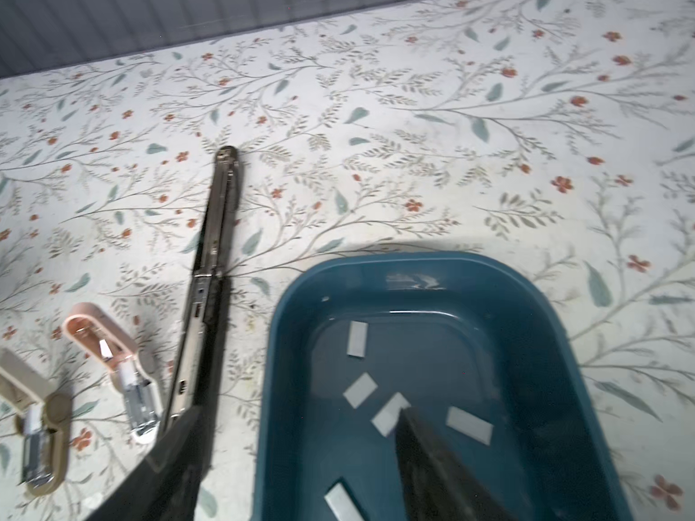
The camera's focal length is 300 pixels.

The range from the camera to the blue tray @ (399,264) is 20.6 centimetres.
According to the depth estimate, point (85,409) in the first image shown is 23.1 centimetres from the camera.
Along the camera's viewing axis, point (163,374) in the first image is 24.1 centimetres out.
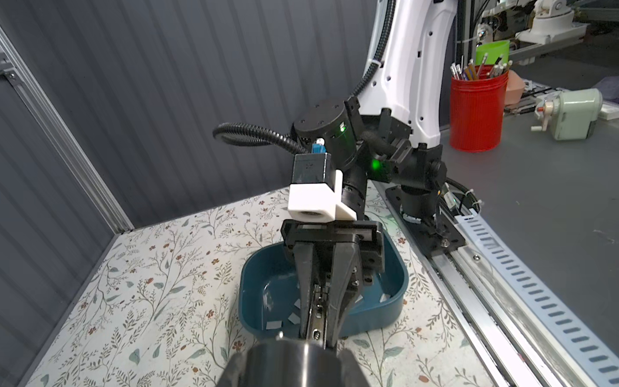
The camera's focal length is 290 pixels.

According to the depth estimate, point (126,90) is 68.9 centimetres from the camera.
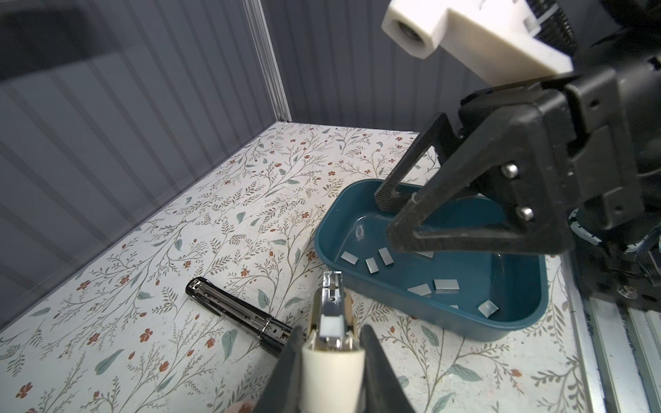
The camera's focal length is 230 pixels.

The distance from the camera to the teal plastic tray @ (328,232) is 33.1 centimetres.
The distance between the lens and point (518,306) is 24.5 centimetres.
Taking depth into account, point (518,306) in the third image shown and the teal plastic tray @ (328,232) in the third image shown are 22.8 centimetres apart.
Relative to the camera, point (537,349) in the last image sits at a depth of 23.7 centimetres.
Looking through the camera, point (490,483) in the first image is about 20.6 centimetres away.
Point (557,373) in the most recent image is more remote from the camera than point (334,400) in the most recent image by 15.5 centimetres.
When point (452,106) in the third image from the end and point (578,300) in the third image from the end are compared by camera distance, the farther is point (452,106) in the third image from the end.
